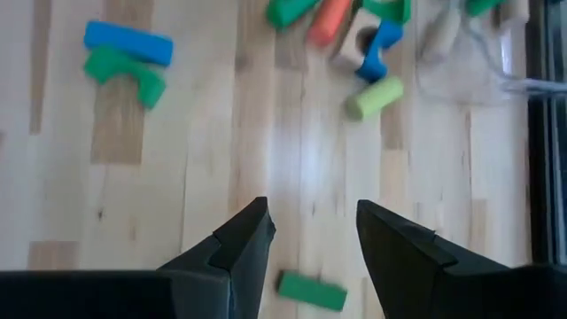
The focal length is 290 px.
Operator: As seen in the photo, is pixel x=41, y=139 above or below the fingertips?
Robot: above
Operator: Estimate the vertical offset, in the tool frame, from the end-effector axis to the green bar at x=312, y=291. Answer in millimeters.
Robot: down by 178 mm
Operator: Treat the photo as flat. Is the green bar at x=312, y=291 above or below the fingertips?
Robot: below
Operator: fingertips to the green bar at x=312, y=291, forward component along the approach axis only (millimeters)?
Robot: about 137 mm
